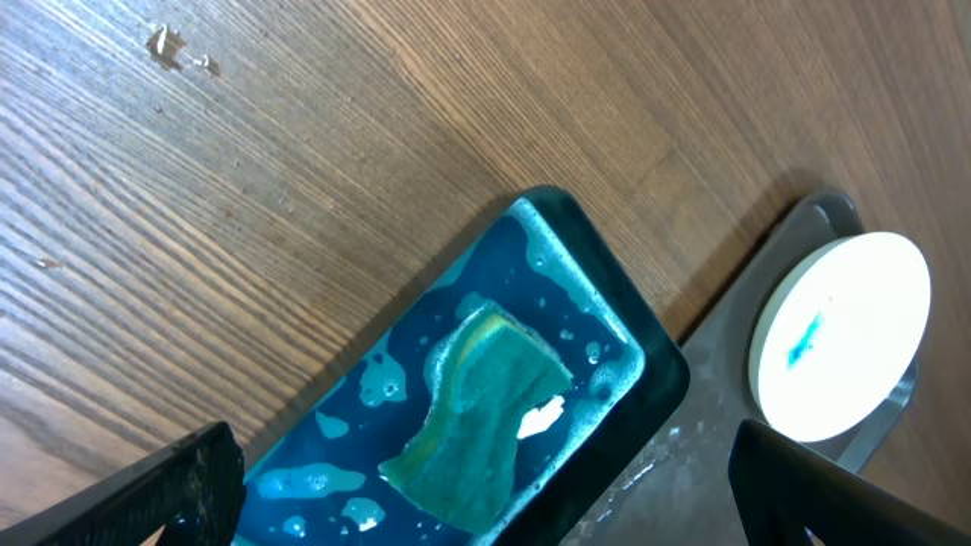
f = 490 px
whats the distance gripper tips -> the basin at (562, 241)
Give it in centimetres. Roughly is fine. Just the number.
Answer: 22
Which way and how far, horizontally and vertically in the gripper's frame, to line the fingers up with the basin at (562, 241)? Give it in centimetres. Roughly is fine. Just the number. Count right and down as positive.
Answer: 5, 4
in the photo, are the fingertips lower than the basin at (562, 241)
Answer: yes
